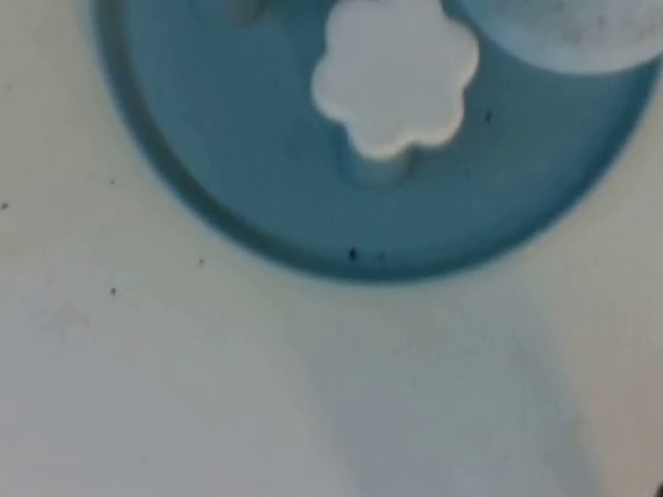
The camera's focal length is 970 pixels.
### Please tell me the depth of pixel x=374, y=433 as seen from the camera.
34.2 cm or so.

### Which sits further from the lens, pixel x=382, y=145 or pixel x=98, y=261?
Probably pixel x=98, y=261.

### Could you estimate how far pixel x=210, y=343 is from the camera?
34.4 cm, roughly.

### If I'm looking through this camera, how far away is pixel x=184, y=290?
Close to 34.5 cm.

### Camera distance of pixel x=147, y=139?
Somewhere near 34.2 cm.

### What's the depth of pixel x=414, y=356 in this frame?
It's about 34.3 cm away.

